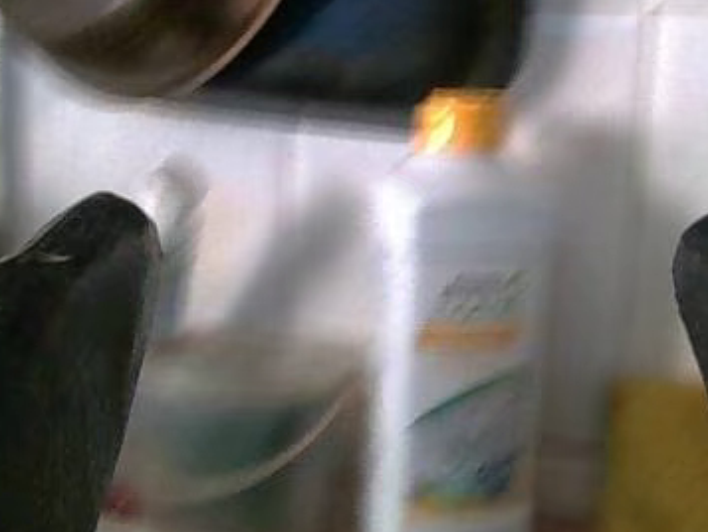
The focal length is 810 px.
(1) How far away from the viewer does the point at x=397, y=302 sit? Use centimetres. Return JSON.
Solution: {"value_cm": 35.0}
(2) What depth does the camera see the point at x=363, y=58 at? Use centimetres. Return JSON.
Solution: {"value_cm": 38.2}
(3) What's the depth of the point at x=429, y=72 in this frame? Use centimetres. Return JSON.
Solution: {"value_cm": 37.8}
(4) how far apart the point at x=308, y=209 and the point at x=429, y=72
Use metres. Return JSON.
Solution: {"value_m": 0.118}
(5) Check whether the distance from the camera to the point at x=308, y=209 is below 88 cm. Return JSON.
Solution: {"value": true}
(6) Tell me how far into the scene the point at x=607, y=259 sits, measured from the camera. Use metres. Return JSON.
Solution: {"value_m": 0.413}
